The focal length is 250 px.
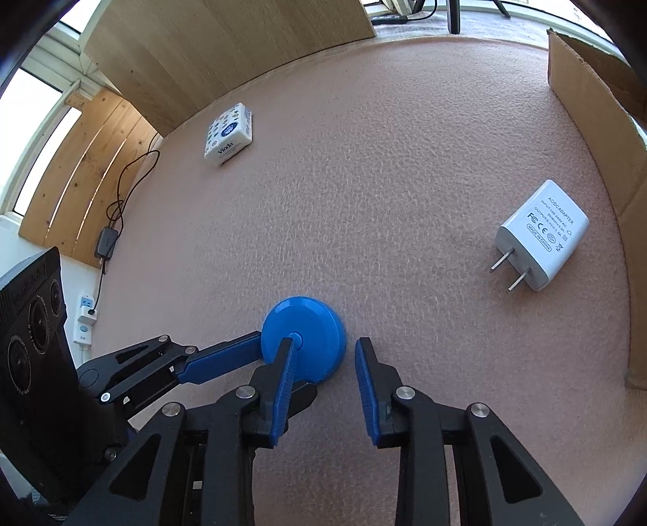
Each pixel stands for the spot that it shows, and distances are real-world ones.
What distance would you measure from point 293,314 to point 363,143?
0.133 metres

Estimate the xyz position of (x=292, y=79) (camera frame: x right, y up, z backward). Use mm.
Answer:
(-44, 270, -253)

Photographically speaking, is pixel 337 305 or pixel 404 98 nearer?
pixel 337 305

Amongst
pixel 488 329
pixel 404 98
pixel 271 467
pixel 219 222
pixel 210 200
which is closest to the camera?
pixel 488 329

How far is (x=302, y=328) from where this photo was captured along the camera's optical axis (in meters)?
0.129

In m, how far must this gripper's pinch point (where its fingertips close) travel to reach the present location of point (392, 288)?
0.048

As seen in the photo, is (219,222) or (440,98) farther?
(219,222)

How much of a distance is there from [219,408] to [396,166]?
0.163 m

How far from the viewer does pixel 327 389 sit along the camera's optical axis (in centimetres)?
12.9

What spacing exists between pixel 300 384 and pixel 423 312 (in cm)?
7.1

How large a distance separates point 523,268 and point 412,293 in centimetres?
6.1

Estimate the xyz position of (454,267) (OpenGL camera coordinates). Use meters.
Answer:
(0.067, 0.007, -0.117)

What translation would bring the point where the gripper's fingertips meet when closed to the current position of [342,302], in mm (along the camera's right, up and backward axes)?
(9, 24, -11)

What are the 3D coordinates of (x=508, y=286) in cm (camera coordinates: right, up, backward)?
(9.3, -0.3, -10.1)

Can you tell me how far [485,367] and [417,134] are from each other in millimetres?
155

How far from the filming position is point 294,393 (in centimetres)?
10.9

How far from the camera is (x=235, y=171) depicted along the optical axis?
23.0 centimetres

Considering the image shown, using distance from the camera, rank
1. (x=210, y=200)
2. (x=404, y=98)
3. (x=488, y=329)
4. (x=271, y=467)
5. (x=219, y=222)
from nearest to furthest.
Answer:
(x=488, y=329) → (x=271, y=467) → (x=404, y=98) → (x=219, y=222) → (x=210, y=200)

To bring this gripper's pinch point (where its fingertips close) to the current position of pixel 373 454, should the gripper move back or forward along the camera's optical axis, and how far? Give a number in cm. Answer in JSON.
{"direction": "back", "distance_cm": 2.2}

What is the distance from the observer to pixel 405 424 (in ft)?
0.223

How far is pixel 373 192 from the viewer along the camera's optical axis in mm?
150

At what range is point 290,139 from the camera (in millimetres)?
205

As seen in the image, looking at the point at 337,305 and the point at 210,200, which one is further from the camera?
the point at 210,200

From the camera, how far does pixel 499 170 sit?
0.378 ft

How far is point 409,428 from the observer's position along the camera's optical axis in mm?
65

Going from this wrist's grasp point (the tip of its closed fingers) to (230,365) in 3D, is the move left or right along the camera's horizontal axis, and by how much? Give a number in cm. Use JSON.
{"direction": "left", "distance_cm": 5.7}

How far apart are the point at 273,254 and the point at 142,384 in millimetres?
122
